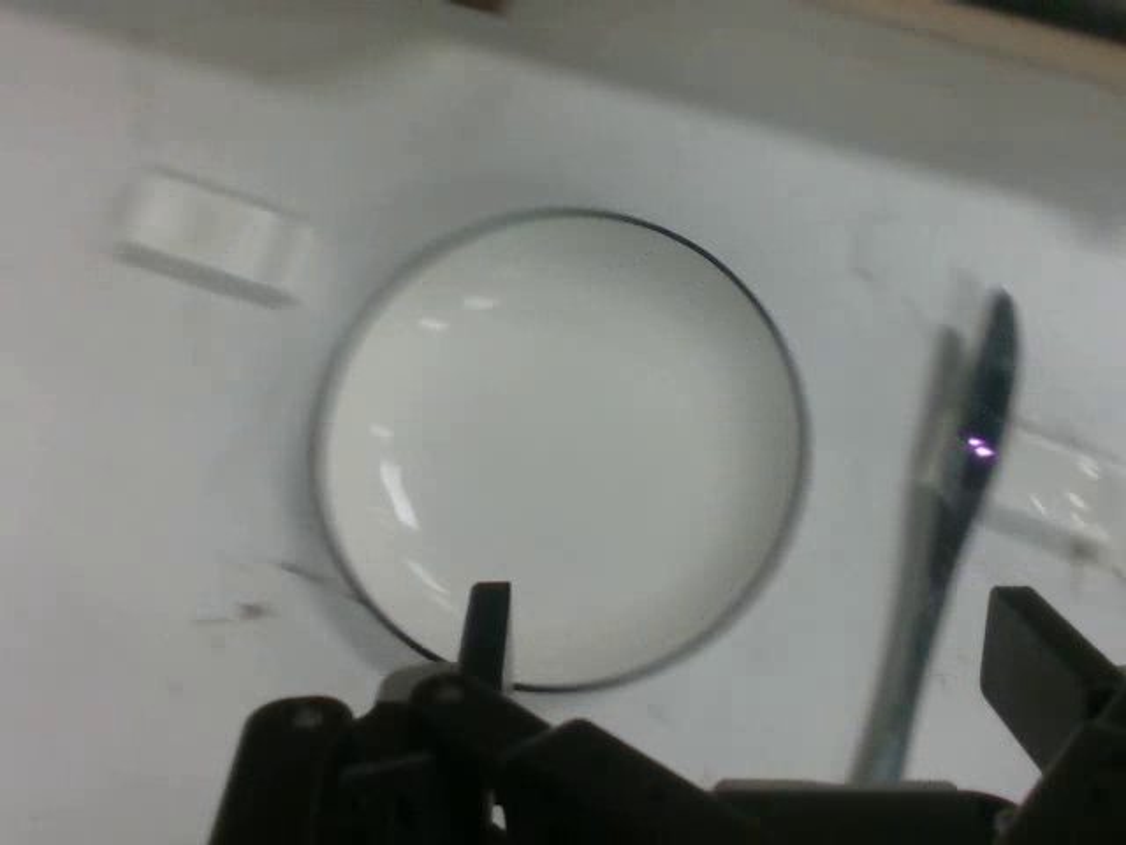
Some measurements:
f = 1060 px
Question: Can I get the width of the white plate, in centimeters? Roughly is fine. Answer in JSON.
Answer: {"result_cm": 19}

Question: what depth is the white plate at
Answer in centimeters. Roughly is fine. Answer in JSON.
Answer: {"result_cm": 43}

